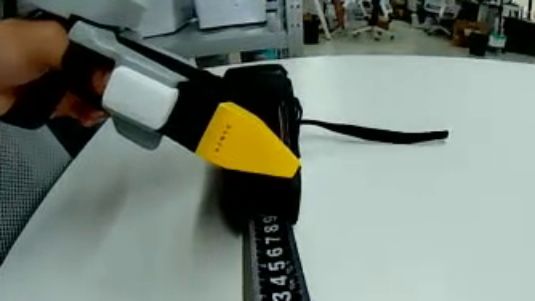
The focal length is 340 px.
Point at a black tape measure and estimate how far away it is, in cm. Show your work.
Pixel: (277, 296)
Endpoints: (247, 300), (306, 288)
Size in the image = √((306 - 247)² + (300 - 288)²) = 60 px
Physical size ≈ 2.5 cm
Distance from the camera = focal length · physical size / size in the image = 340 · 2.5 / 60 = 14.2 cm
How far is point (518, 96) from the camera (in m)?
0.400
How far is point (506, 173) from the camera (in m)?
0.244
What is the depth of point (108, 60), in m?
0.139
